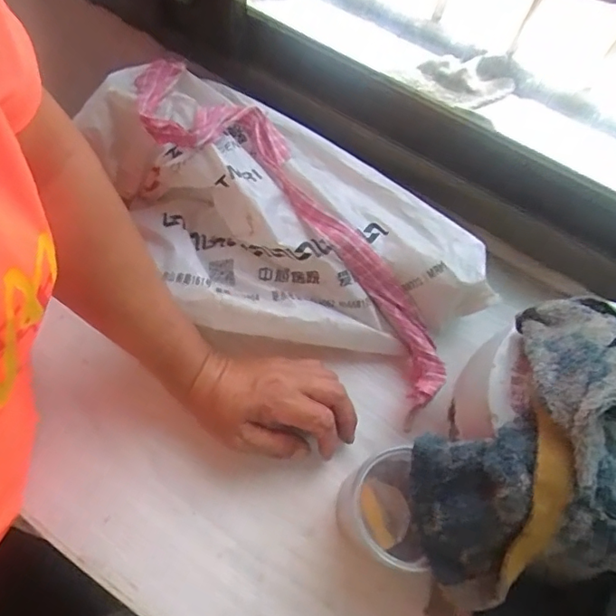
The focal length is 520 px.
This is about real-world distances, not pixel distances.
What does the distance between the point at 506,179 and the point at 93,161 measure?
38.4 cm

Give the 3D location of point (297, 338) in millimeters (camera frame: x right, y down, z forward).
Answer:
(-11, 28, 474)

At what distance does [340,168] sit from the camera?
20.36 inches

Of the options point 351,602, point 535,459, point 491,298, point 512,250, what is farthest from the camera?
point 512,250

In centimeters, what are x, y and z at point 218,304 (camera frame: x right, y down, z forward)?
(-8.0, -0.4, 45.1)

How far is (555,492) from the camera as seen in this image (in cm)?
31.2

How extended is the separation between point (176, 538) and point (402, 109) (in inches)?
17.95

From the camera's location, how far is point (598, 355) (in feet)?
1.07

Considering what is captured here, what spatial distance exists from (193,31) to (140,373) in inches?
14.83

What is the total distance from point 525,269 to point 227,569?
1.339ft

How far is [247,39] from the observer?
534 millimetres

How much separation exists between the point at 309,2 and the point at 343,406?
0.54m

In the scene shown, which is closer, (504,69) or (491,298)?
(491,298)

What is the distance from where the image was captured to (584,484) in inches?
12.06

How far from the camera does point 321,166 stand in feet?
1.70

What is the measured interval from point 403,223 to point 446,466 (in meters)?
0.23

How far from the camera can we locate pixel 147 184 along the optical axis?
1.585ft

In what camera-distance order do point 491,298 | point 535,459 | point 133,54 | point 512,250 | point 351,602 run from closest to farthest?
point 535,459 < point 351,602 < point 491,298 < point 512,250 < point 133,54

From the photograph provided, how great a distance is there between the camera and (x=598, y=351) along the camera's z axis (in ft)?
1.07

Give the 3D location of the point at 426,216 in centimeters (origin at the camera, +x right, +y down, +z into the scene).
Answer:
(11.3, -8.8, 50.0)

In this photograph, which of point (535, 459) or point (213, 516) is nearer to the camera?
point (535, 459)

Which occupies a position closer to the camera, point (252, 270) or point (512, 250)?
point (252, 270)

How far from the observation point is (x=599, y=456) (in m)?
0.31
